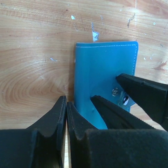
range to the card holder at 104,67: 0.151 metres
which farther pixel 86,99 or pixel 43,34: pixel 86,99
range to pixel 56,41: 0.129 metres
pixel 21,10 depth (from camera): 0.108 metres
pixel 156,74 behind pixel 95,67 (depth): 0.068 metres
